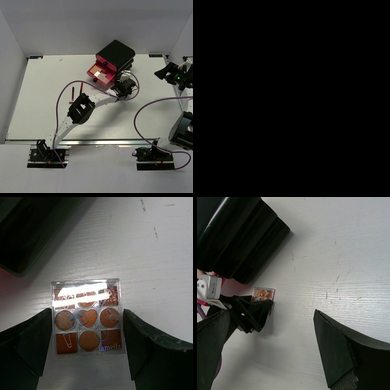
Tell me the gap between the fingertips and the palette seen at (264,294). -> 27.9 cm
